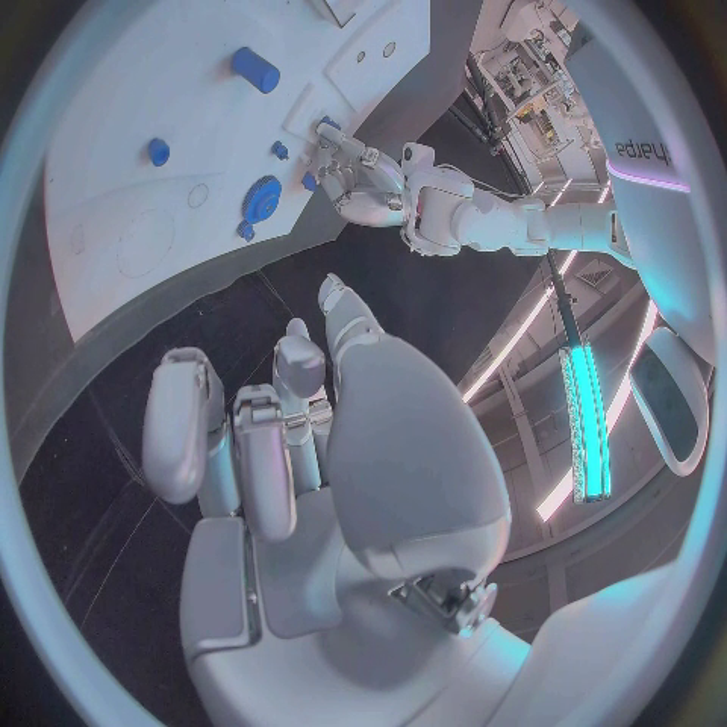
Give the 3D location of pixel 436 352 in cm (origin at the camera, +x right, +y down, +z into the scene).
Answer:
(51.4, -5.5, 124.7)

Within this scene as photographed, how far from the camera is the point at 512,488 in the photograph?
2.09 meters

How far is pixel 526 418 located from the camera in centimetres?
195.0

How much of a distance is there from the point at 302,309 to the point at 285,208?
0.76m

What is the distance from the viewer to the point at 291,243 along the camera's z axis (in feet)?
1.51

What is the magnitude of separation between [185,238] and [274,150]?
128 mm

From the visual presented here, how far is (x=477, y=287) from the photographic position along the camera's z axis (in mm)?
1149

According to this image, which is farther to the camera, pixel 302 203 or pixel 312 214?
pixel 312 214

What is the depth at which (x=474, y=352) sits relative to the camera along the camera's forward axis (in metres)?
1.27

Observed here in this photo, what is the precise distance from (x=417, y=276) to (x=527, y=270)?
3.053ft

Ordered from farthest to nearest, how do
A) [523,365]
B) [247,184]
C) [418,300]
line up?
[523,365] > [418,300] > [247,184]

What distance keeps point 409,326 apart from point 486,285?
0.59m

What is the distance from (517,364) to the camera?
2.54 meters

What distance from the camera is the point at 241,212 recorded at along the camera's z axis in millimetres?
218

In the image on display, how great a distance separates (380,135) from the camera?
0.34 meters

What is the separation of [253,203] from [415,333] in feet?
3.64

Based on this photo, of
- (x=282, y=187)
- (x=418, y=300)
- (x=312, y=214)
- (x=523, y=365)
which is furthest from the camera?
(x=523, y=365)

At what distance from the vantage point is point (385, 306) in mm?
1142

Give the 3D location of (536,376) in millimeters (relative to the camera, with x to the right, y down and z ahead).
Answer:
(2691, 161, 2343)

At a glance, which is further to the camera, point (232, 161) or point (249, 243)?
point (249, 243)

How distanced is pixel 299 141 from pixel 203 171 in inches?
5.45

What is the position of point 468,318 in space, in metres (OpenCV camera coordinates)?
(0.731, -0.230, 1.204)

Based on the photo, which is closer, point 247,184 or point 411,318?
point 247,184
